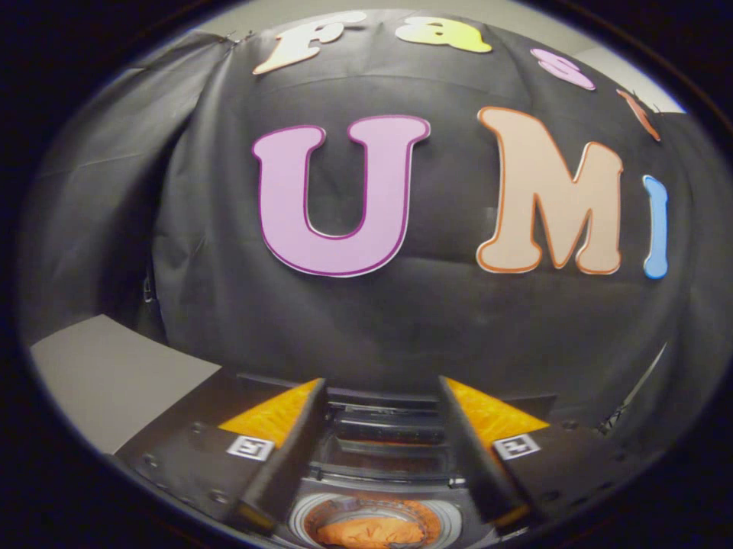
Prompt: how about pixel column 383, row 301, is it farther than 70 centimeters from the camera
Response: Nope.

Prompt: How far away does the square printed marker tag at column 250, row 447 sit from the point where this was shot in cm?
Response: 5.9 centimeters.

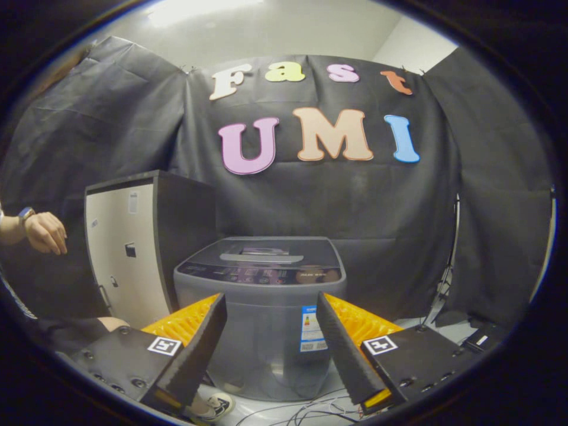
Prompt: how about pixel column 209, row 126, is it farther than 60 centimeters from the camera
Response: Yep.

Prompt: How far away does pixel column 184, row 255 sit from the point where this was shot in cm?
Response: 46.1 centimeters.

